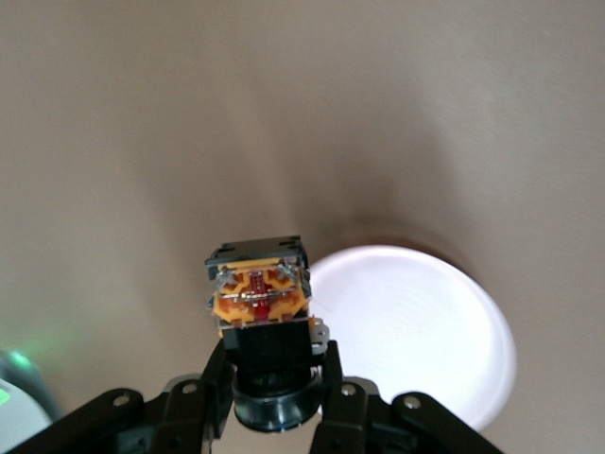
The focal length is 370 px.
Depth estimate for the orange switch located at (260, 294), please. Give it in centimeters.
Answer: 12.9 cm.
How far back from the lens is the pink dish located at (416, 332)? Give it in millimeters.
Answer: 297 mm.
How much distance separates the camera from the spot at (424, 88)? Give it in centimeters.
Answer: 25.8 cm.
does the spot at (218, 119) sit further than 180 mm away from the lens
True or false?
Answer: True.
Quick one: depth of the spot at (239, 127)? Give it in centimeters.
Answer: 30.6 cm.
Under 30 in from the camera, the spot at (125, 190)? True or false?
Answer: True.
